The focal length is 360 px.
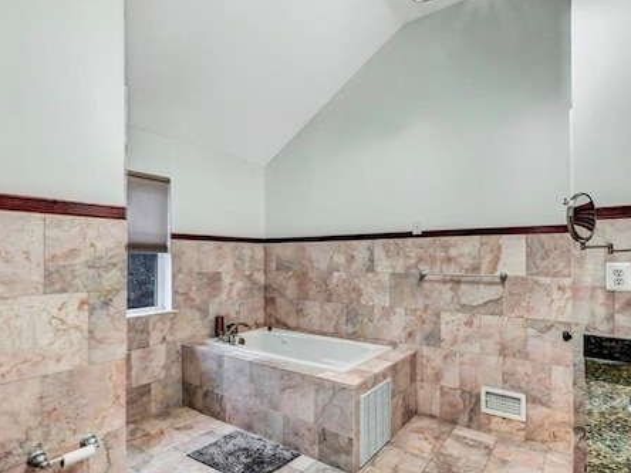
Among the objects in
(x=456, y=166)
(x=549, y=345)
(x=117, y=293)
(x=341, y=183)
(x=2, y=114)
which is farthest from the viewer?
(x=341, y=183)

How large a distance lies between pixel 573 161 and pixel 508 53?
151cm

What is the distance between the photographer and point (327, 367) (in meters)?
2.57

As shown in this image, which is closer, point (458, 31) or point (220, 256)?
point (458, 31)

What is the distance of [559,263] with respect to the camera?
8.19 feet

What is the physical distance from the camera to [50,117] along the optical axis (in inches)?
49.1

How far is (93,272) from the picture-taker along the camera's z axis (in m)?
1.34

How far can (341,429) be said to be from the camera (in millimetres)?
2241

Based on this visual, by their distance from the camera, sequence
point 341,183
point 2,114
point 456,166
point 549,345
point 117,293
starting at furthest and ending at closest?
point 341,183 > point 456,166 > point 549,345 > point 117,293 > point 2,114

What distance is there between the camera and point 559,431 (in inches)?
96.6

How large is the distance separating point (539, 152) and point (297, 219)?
2.23m

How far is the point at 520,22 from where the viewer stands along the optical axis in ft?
9.13

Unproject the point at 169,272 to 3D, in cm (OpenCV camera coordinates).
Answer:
(-130, 32, 321)

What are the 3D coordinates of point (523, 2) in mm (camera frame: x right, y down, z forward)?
(1553, -1741, 2791)

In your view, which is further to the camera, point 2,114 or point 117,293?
point 117,293

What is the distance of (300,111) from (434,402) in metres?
2.97

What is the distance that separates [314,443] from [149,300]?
1889mm

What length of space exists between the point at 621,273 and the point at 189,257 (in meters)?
3.05

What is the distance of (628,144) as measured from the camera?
1.58 metres

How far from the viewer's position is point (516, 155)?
2.74 meters

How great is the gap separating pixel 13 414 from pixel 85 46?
1267 mm

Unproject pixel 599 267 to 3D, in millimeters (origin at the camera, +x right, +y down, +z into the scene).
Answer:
(1260, 143, 1607)

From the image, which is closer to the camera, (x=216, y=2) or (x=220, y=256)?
(x=216, y=2)
